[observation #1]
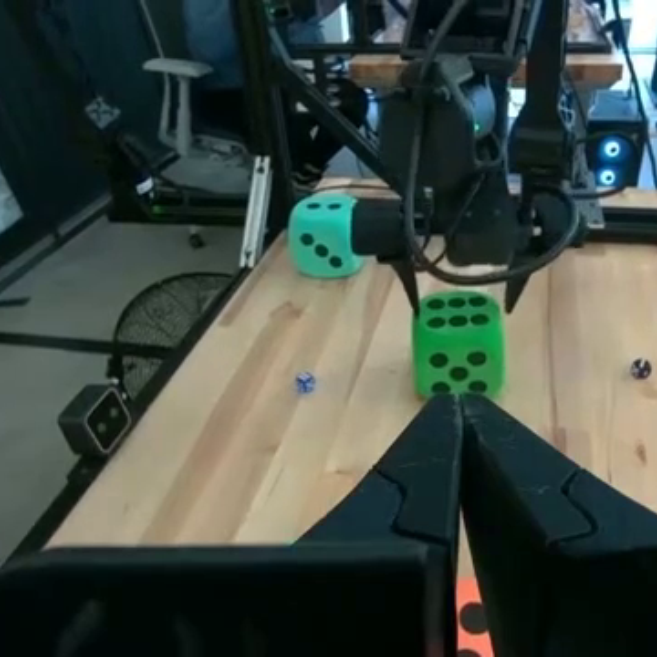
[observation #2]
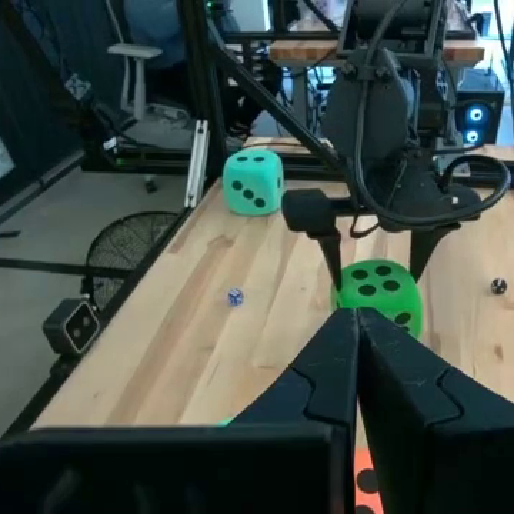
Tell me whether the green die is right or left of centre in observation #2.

right

